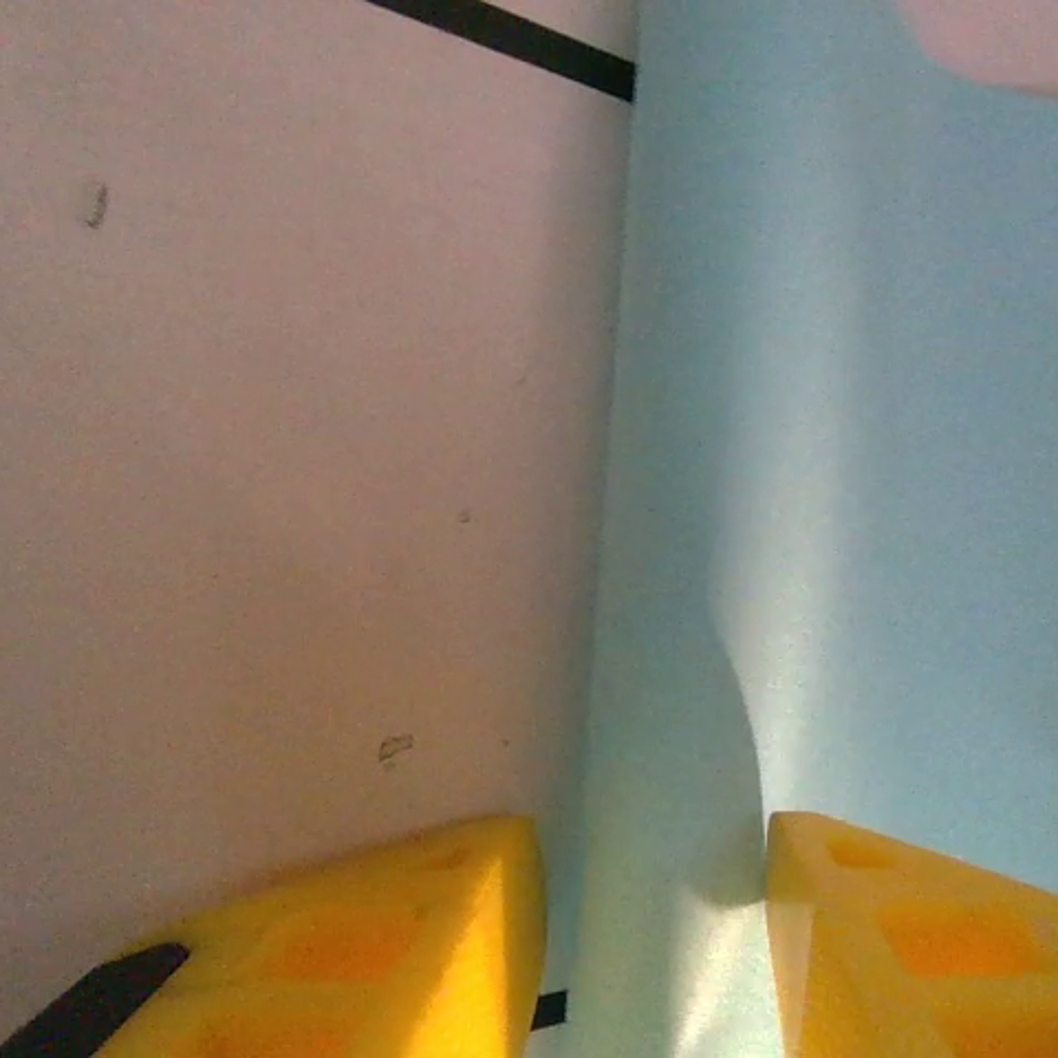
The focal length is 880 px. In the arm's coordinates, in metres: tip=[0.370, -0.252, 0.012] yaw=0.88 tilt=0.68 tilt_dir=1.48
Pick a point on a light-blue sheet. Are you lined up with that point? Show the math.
Light-blue sheet: at (862, 611)
Spot straight below the gripper: (643, 851)
Offset right in the picture: about 0.032 m
Offset up in the picture: about 0.023 m
Picture right, in the arm's axes = (cos(yaw), sin(yaw)) = (cos(0.88), sin(0.88)) = (0.637, 0.771)
Picture up, in the arm's axes = (-sin(yaw), cos(yaw)) = (-0.771, 0.637)
Move = offset right * picture right + offset up * picture up = 0.032 * (0.637, 0.771) + 0.023 * (-0.771, 0.637) = (0.003, 0.039) m
New position = tip + move = (0.370, -0.252) + (0.003, 0.039) = (0.373, -0.213) m
Distance to move = sqrt(0.003^2 + 0.039^2) = 0.039 m
Lined up (within 0.02 m)? 0.039 >= 0.02, so no
